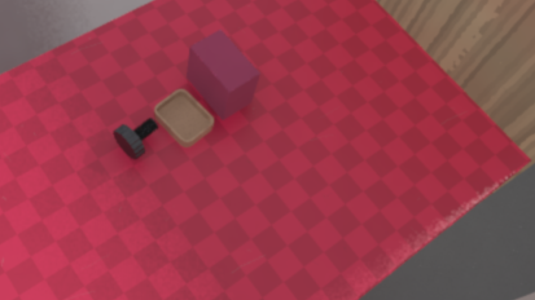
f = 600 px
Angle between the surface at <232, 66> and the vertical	90°
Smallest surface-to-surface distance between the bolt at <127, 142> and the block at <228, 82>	8.8 centimeters
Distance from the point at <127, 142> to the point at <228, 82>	15.3 centimeters
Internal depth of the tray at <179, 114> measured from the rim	1.3 centimeters
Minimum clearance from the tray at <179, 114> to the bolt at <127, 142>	1.4 centimeters
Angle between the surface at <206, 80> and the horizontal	90°
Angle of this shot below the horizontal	62°
